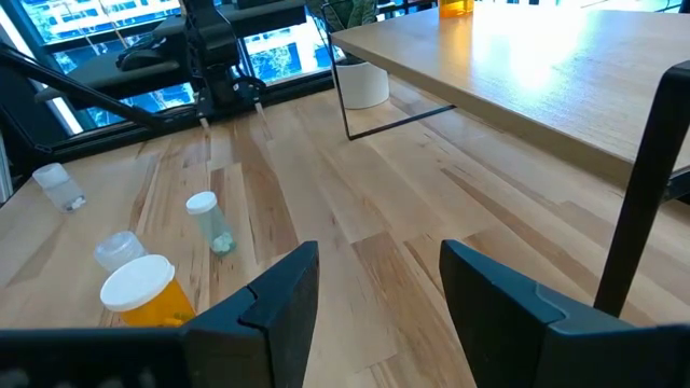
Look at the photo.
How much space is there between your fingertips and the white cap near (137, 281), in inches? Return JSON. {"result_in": 8.0}
